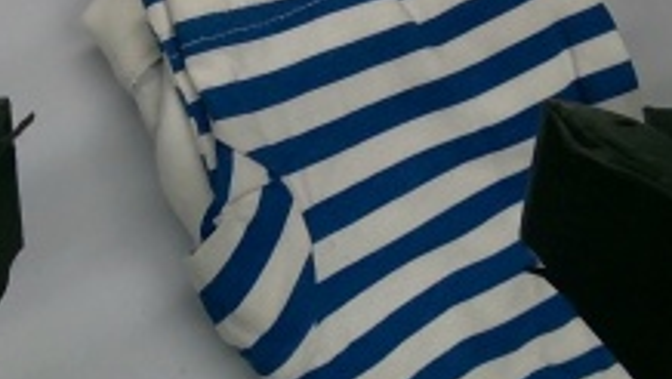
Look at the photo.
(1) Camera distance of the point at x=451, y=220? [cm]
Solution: 20.1 cm.
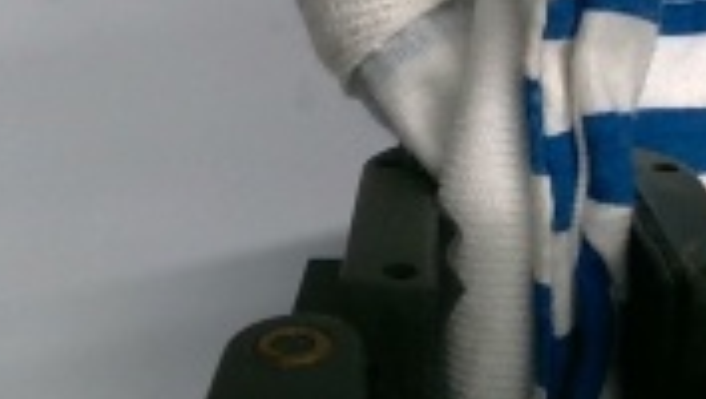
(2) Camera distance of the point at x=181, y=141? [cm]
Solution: 22.0 cm.
